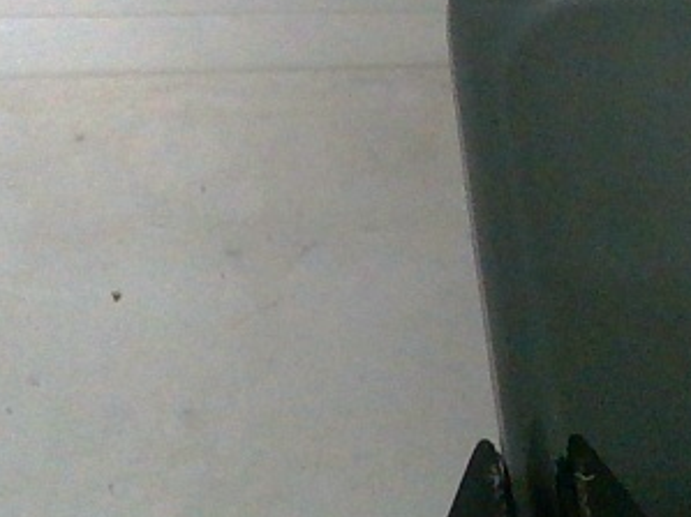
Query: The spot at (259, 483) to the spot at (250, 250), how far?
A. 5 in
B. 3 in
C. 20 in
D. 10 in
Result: B
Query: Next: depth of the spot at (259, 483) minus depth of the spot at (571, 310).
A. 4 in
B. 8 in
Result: A
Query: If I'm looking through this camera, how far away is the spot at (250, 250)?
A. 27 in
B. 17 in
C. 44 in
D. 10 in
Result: D
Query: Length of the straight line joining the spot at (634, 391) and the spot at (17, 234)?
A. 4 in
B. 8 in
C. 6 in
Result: B
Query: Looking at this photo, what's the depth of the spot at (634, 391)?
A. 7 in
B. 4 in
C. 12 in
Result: B
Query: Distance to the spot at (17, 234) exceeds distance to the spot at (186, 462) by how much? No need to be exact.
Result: 2 in.
